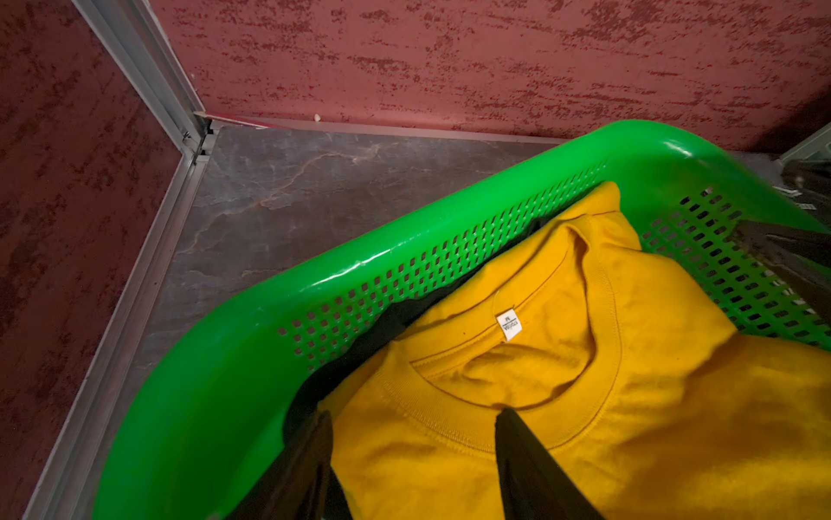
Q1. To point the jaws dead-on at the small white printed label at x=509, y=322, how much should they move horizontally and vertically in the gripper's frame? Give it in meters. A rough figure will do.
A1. 0.07 right, then 0.04 down

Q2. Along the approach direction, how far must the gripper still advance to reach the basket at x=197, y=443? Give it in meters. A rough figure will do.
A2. 0.01

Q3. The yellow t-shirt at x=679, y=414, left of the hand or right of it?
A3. right

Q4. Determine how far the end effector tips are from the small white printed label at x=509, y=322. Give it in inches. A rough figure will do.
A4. 5

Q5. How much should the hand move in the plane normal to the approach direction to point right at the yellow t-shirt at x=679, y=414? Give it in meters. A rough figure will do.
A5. 0.17 right, then 0.08 down

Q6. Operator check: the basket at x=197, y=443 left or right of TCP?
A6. left

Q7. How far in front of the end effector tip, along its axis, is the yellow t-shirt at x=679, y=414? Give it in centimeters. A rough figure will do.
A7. 6

